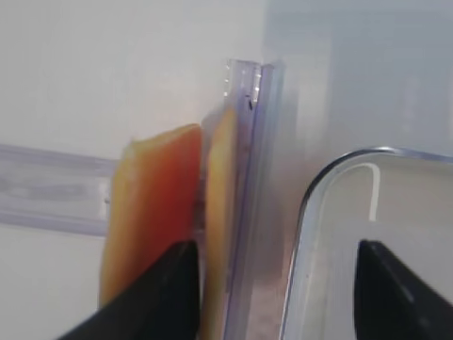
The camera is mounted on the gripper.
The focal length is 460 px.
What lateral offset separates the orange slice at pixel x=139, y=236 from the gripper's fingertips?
About 0.03 metres to the left.
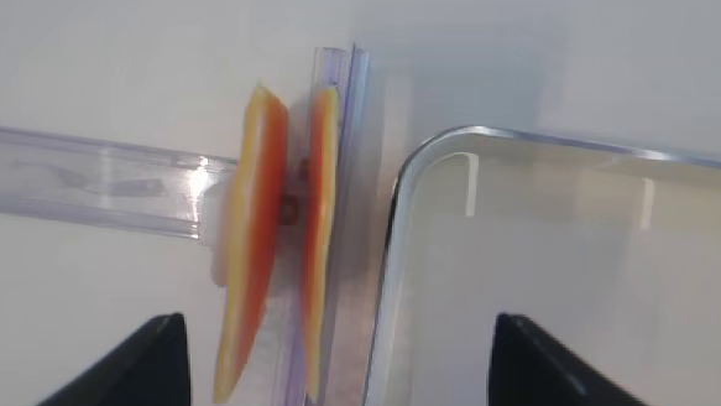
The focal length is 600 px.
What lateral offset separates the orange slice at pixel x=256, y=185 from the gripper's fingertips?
About 0.02 metres to the left.
